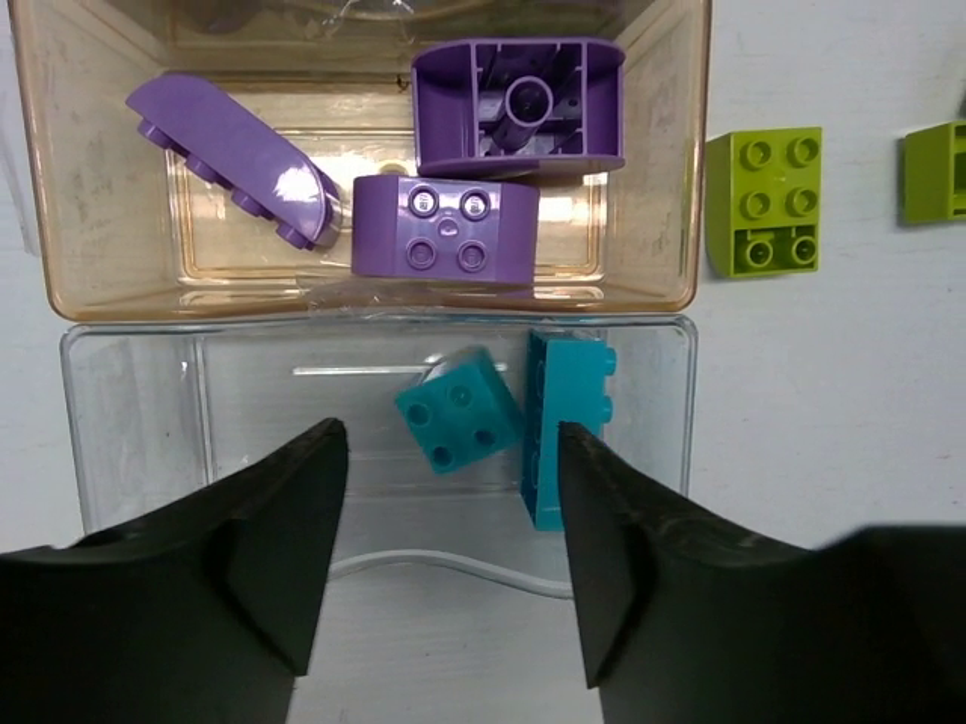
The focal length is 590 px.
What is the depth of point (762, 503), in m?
0.236
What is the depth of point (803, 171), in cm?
19.5
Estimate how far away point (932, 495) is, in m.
0.241
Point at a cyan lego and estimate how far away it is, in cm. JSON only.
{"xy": [461, 414], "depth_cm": 19.2}
